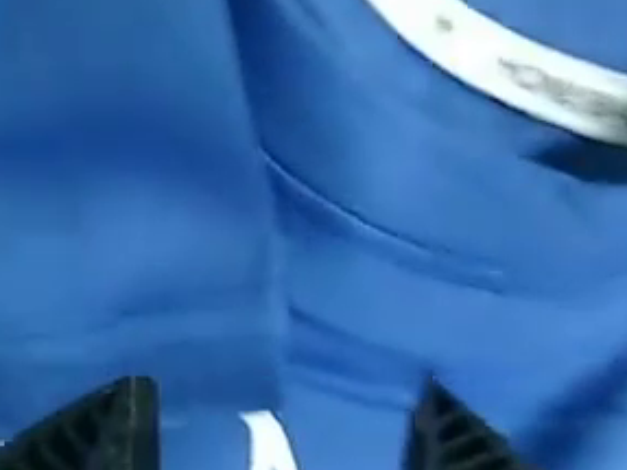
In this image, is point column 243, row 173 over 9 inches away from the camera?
nope
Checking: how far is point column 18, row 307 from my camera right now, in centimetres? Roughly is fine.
15 centimetres
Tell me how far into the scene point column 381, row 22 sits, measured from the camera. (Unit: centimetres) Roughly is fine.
15 centimetres
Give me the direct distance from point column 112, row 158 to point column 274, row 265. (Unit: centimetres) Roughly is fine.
3 centimetres
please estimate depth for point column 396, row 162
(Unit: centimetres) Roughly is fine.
15 centimetres
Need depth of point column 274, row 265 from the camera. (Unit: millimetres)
150 millimetres
